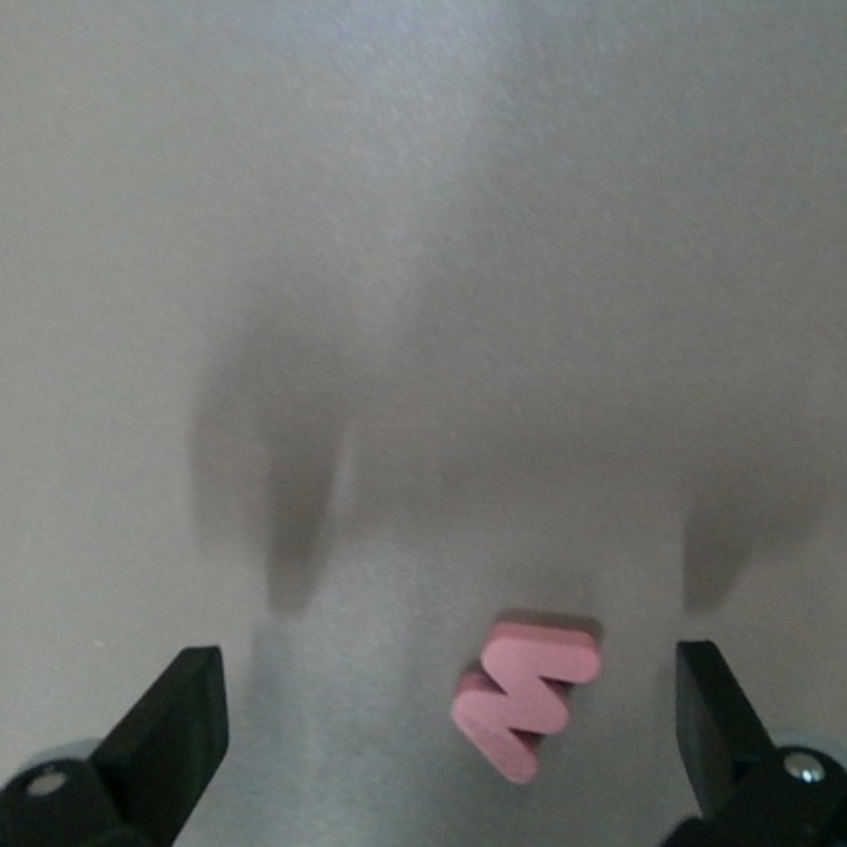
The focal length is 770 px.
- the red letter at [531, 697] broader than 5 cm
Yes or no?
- No
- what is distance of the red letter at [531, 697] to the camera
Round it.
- 17 cm
